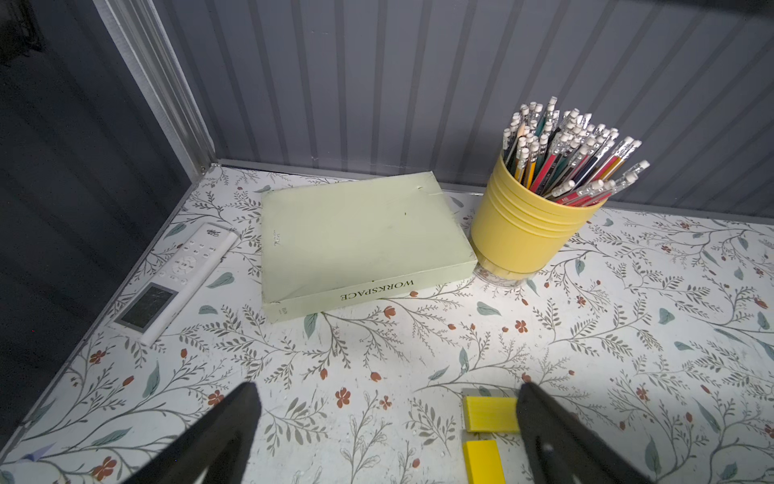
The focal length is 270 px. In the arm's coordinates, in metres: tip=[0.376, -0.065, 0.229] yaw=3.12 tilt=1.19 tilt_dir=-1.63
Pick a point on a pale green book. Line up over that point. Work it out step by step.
Pale green book: pixel (356, 234)
Going straight down, the gripper lands at: (361, 457)
Gap right in the picture ≈ -0.022 m
Gap up in the picture ≈ 0.223 m
Picture right, in the arm's axes = (cos(yaw), sin(yaw)) = (cos(3.12), sin(3.12)) = (-1.000, 0.022)
Picture up, in the arm's axes = (-sin(yaw), cos(yaw)) = (-0.022, -1.000)
Move = gap right × picture right + gap up × picture up = -0.022 × (-1.000, 0.022) + 0.223 × (-0.022, -1.000) = (0.017, -0.223) m
New position = tip + move = (0.376, -0.065) + (0.017, -0.223) = (0.393, -0.288) m
Length of the move = √(0.017² + (-0.223)²) = 0.224 m
Already lined up (within 0.02 m)? 0.224 ≥ 0.02, so no
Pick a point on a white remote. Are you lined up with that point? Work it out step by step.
White remote: pixel (179, 277)
Going straight down, the gripper lands at: (361, 457)
Gap right in the picture ≈ -0.234 m
Gap up in the picture ≈ 0.163 m
Picture right, in the arm's axes = (cos(yaw), sin(yaw)) = (cos(3.12), sin(3.12)) = (-1.000, 0.022)
Picture up, in the arm's axes = (-sin(yaw), cos(yaw)) = (-0.022, -1.000)
Move = gap right × picture right + gap up × picture up = -0.234 × (-1.000, 0.022) + 0.163 × (-0.022, -1.000) = (0.230, -0.168) m
New position = tip + move = (0.376, -0.065) + (0.230, -0.168) = (0.606, -0.233) m
Length of the move = √(0.230² + (-0.168)²) = 0.285 m
Lined up (within 0.02 m)? 0.285 ≥ 0.02, so no
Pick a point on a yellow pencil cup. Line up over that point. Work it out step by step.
Yellow pencil cup: pixel (527, 226)
Going straight down, the gripper lands at: (361, 457)
Gap right in the picture ≈ 0.162 m
Gap up in the picture ≈ 0.179 m
Picture right, in the arm's axes = (cos(yaw), sin(yaw)) = (cos(3.12), sin(3.12)) = (-1.000, 0.022)
Picture up, in the arm's axes = (-sin(yaw), cos(yaw)) = (-0.022, -1.000)
Move = gap right × picture right + gap up × picture up = 0.162 × (-1.000, 0.022) + 0.179 × (-0.022, -1.000) = (-0.166, -0.175) m
New position = tip + move = (0.376, -0.065) + (-0.166, -0.175) = (0.210, -0.240) m
Length of the move = √((-0.166)² + (-0.175)²) = 0.241 m
Already lined up (within 0.02 m)? 0.241 ≥ 0.02, so no
